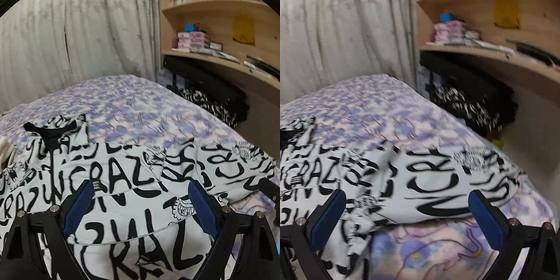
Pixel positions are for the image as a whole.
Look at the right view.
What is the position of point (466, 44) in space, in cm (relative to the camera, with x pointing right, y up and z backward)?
(28.2, 55.6, -68.6)

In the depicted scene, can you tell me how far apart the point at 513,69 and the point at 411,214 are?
0.933 meters

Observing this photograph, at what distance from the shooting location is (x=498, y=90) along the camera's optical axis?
0.708m

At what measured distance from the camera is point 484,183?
280 mm

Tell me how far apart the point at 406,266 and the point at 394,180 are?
18.2 centimetres

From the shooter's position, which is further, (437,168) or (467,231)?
(437,168)

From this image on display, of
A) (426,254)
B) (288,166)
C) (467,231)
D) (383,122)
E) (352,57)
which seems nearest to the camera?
(426,254)

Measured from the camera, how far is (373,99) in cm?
68.1

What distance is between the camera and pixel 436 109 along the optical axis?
22.36 inches

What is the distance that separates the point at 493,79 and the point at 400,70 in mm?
810

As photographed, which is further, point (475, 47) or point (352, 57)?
point (352, 57)

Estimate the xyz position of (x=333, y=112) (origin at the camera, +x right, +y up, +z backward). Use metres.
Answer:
(-0.401, 0.136, -0.590)

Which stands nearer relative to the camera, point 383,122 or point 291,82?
point 383,122

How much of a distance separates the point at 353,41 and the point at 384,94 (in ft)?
2.695

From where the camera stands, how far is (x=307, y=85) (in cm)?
101.0

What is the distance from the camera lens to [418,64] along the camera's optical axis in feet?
4.233

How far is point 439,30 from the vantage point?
0.938 metres

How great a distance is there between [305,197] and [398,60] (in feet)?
4.110

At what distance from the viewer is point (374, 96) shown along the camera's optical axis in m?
0.711

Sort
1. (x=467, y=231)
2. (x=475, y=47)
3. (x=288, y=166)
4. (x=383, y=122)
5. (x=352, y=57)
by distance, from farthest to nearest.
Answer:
(x=352, y=57), (x=475, y=47), (x=383, y=122), (x=288, y=166), (x=467, y=231)

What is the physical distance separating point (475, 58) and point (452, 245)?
1.079 m

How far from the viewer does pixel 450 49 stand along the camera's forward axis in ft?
2.535

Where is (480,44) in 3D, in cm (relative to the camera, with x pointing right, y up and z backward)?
(35.0, 53.9, -63.9)
